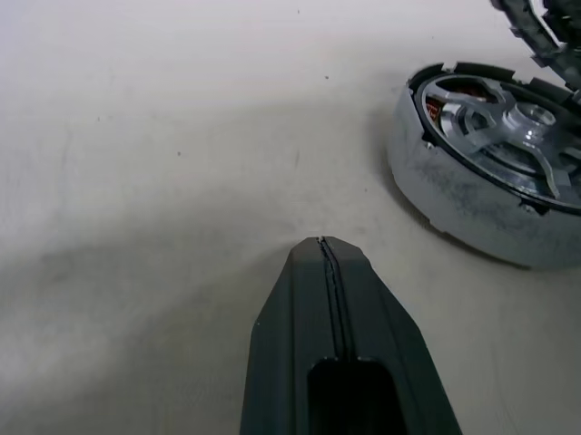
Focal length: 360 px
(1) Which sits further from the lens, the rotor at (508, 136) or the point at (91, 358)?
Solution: The rotor at (508, 136) sits farther back.
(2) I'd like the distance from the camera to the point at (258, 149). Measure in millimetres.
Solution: 135 mm.
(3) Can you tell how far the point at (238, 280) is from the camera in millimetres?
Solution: Estimated at 96 mm.
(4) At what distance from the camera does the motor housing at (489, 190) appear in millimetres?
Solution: I'd estimate 101 mm.
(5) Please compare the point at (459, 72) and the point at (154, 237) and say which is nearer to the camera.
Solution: The point at (154, 237) sits closer.
